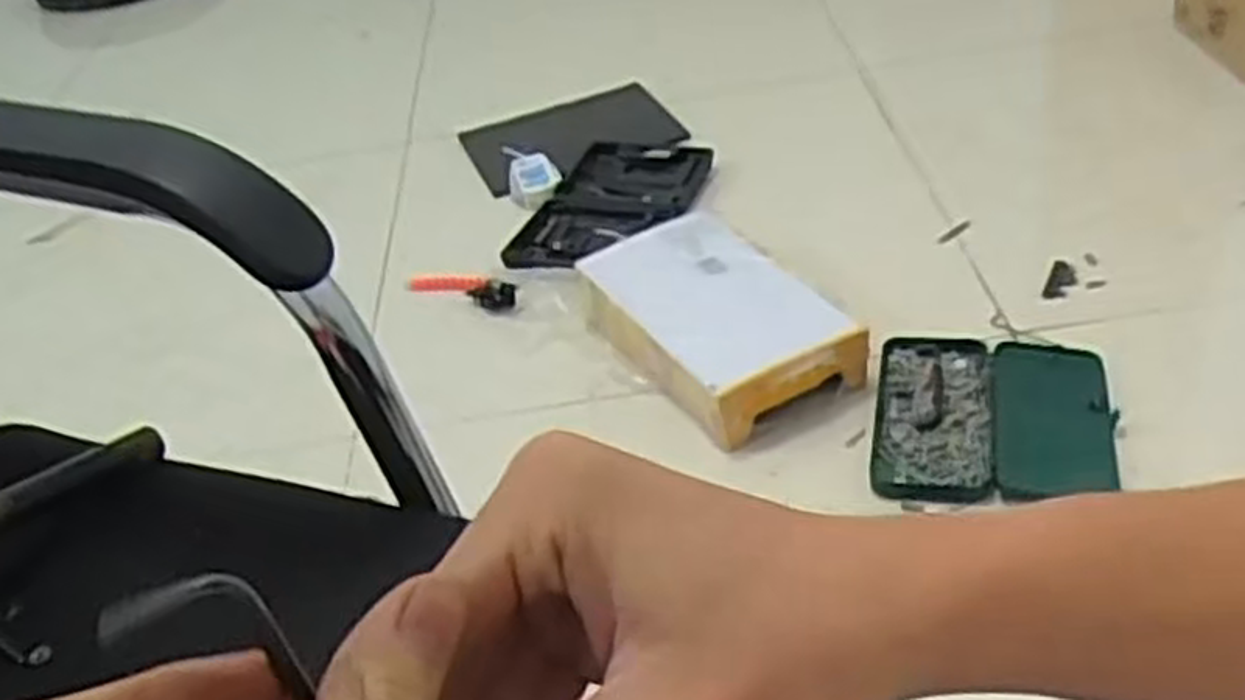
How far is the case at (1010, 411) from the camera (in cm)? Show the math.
Opposite edges: (873, 421), (1118, 421)
Real size: about 26.5 cm
Apparent size = 1118 - 873 = 245 px
Focal length: about 1180 px
Depth = focal length * real size / apparent size = 1180 * 26.5 / 245 = 127.6 cm
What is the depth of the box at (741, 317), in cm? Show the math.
Opposite edges: (577, 264), (865, 380)
Real size: about 37.2 cm
Apparent size = sqrt((865 - 577)^2 + (380 - 264)^2) = 310 px
Depth = focal length * real size / apparent size = 1180 * 37.2 / 310 = 141.6 cm
